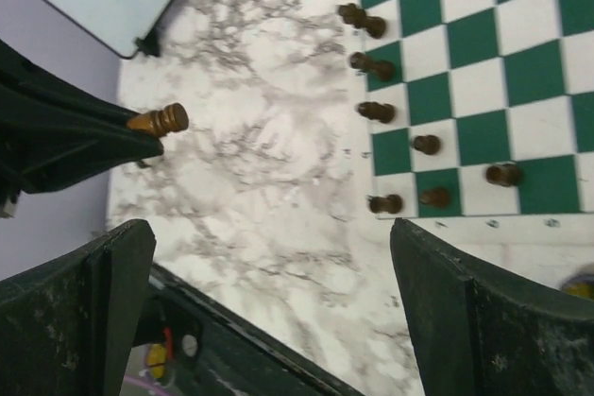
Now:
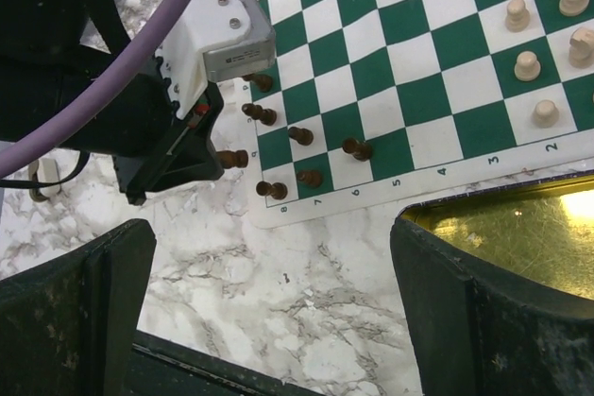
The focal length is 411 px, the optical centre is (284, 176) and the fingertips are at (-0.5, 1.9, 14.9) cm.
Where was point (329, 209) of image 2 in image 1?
[455, 236]
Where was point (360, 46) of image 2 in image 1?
[519, 34]
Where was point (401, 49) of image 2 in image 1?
[585, 44]
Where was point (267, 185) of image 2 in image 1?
[379, 194]
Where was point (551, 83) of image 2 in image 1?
out of view
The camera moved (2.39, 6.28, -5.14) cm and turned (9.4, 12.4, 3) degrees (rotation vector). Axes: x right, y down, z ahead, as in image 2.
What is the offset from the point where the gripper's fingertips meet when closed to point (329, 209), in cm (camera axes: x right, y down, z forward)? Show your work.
Match in image 1: (455, 236)
Lens distortion: small
Corrected for the turn = (455, 236) rotated by (-9.4, -12.4, -3) degrees = (366, 294)
Shift in y = 294 − 209 = 85 px
Pixels from centre = 294 − 176 = 118 px
Depth = (focal length × move down − pixels from centre × move ahead) ÷ shift = (411 × 6.28 − 118 × (-5.14)) ÷ 85 = (2581.08 − (-606.52)) ÷ 85 = 3187.6 ÷ 85 = 37.5 cm
Right of the camera = (x − centre x) × depth ÷ focal length = (329 − 284) × 37.5 ÷ 411 = 4.1 cm
Down from the camera = (y − centre y) × depth ÷ focal length = (209 − 176) × 37.5 ÷ 411 = 3.0 cm
From the fingertips = (right, down, depth) − fingertips = (4.1, 3.0, 37.5) − (-0.5, 1.9, 14.9) = (4.6, 1.1, 22.6) cm
Is that point where the fingertips would close? no
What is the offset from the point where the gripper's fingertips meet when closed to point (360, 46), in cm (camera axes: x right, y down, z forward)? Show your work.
Match in image 1: (519, 34)
Lens distortion: small
Corrected for the turn = (519, 34) rotated by (-9.4, -12.4, -3) degrees = (401, 107)
Shift in y = 107 − 46 = 61 px
Pixels from centre = 107 − 176 = -69 px
Depth = (focal length × move down − pixels from centre × move ahead) ÷ shift = (411 × 6.28 − (-69) × (-5.14)) ÷ 61 = (2581.08 − 354.66) ÷ 61 = 2226.42 ÷ 61 = 36.5 cm
Right of the camera = (x − centre x) × depth ÷ focal length = (360 − 284) × 36.5 ÷ 411 = 6.7 cm
Down from the camera = (y − centre y) × depth ÷ focal length = (46 − 176) × 36.5 ÷ 411 = -11.5 cm
From the fingertips = (right, down, depth) − fingertips = (6.7, -11.5, 36.5) − (-0.5, 1.9, 14.9) = (7.2, -13.4, 21.6) cm
Is that point where the fingertips would close? no
